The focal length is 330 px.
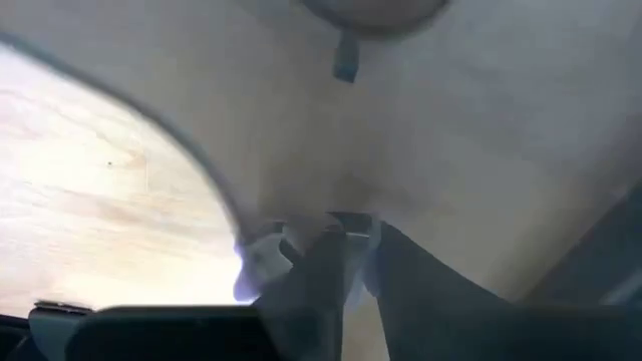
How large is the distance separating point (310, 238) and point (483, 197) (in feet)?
0.211

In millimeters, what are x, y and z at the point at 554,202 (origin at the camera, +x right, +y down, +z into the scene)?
(83, 7, 116)

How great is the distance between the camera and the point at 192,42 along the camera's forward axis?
86 millimetres

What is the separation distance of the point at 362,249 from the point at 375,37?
62 millimetres

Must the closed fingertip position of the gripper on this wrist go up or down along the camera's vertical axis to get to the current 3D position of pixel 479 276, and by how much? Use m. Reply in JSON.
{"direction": "down", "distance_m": 0.022}

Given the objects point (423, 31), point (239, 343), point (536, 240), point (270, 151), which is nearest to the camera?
point (239, 343)

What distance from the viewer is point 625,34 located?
3.30 inches

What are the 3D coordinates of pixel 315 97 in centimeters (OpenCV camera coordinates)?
(-0.2, -2.5, 9.4)

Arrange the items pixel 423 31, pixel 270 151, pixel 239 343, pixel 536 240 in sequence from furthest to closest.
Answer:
pixel 536 240 > pixel 270 151 > pixel 423 31 > pixel 239 343

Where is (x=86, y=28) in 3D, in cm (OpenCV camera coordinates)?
(-6.1, -4.0, 8.4)

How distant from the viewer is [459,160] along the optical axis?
0.106 metres

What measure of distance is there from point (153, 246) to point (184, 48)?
81mm

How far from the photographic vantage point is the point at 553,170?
108 millimetres

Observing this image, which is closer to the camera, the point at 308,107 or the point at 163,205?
the point at 308,107

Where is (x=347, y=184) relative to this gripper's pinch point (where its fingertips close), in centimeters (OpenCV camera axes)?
(-0.2, -1.8, 0.3)

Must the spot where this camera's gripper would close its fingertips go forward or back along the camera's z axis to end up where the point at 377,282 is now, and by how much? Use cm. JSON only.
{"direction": "back", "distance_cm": 2.2}

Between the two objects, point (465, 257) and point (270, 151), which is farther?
point (465, 257)

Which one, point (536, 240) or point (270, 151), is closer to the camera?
point (270, 151)

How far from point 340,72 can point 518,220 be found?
0.287ft

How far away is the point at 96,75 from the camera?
0.091 meters

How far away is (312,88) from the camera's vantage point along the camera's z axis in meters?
0.092

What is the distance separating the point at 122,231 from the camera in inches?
4.95

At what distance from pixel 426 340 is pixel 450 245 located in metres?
0.078

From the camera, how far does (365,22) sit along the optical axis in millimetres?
82

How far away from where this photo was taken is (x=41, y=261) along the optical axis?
0.136m

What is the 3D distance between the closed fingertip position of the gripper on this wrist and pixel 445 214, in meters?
0.037

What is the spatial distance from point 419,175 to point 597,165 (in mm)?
58
